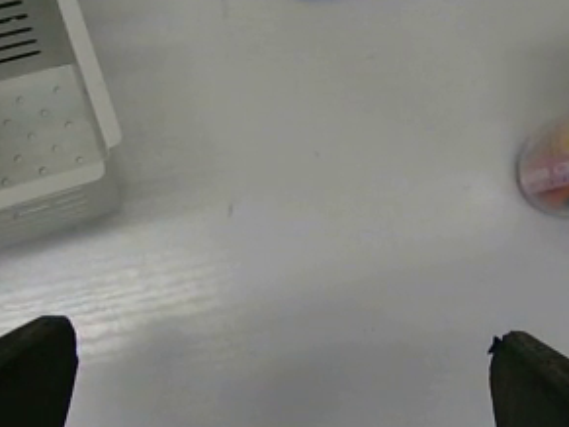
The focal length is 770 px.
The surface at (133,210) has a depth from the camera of 36.1 centimeters.
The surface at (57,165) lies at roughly 35.7 centimeters from the camera.
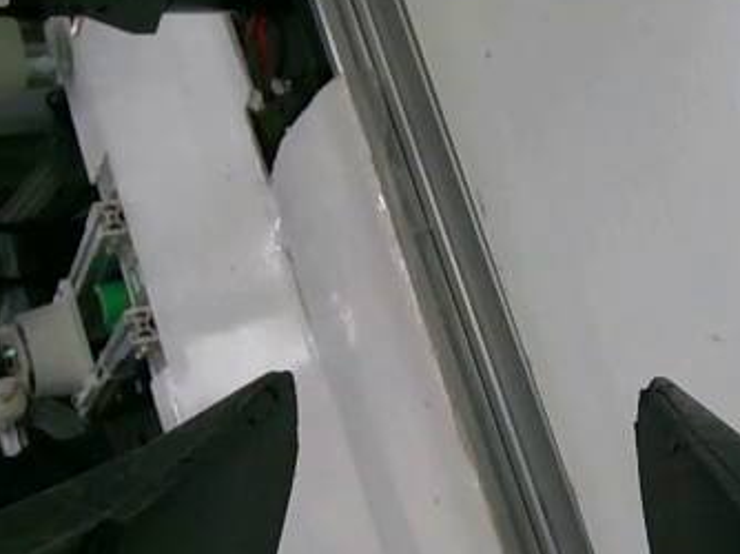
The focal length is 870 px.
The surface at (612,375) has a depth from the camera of 34.2 centimeters.
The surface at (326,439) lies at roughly 59.9 centimeters from the camera.
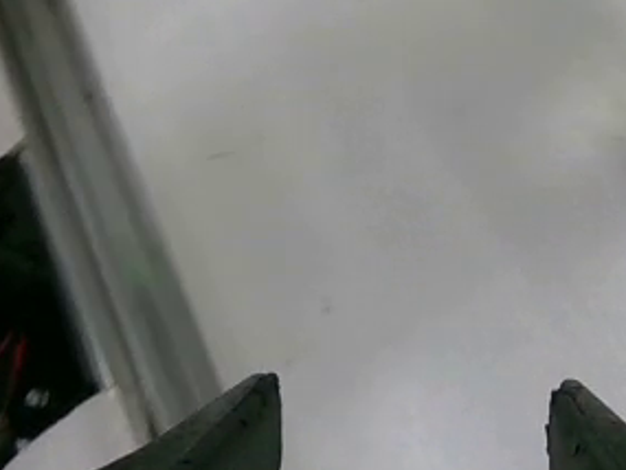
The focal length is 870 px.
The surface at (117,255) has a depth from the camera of 58.3 centimeters.
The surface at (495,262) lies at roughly 42.8 centimeters from the camera.
